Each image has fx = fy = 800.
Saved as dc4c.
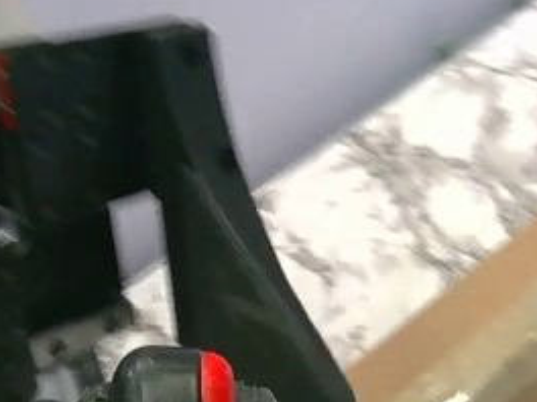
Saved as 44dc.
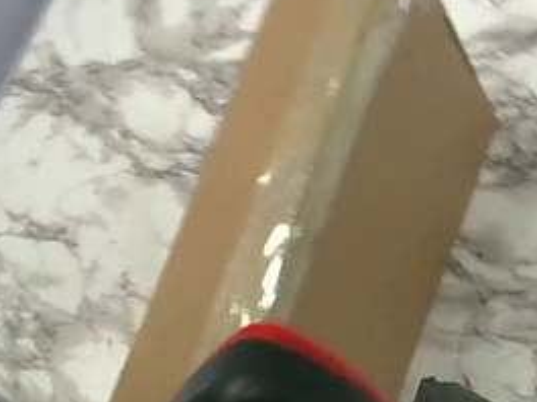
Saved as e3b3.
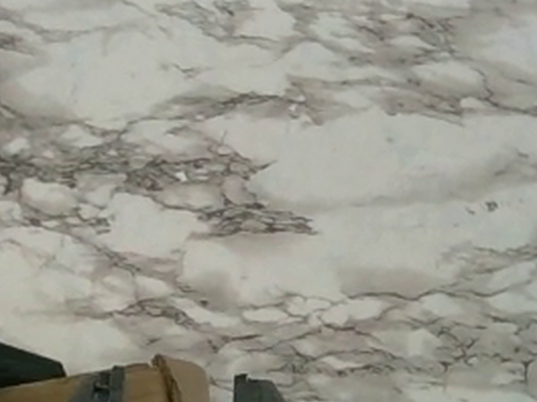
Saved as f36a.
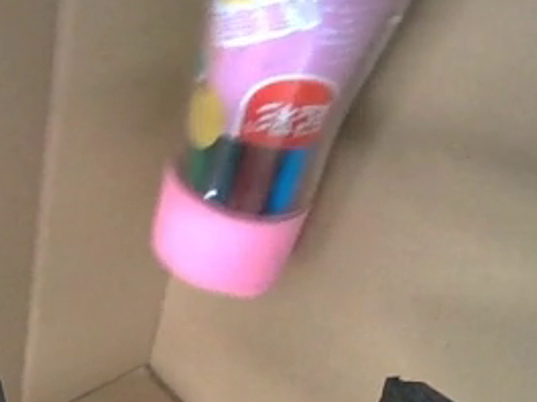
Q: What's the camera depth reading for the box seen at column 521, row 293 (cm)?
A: 20.9
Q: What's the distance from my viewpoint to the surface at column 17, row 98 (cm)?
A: 19.9
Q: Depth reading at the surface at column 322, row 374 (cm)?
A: 26.1
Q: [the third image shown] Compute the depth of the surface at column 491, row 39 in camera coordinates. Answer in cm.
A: 55.2
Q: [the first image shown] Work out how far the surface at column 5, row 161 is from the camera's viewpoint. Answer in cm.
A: 21.5
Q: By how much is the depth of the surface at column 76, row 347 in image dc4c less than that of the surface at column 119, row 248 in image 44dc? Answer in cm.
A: 38.9
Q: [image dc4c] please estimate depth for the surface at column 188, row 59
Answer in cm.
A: 22.3
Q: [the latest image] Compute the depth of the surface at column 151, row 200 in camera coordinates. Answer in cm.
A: 26.4
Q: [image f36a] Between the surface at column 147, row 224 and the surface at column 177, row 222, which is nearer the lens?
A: surface at column 177, row 222
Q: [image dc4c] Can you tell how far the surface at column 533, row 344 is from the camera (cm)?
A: 35.7
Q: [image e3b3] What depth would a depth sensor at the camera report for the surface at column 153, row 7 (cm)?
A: 58.3
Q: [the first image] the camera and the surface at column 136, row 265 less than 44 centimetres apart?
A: no
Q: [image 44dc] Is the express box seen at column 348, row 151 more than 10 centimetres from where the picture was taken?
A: yes
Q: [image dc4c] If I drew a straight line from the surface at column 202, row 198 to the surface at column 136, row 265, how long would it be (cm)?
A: 70.3
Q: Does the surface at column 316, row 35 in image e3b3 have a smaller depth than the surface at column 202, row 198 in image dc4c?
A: no
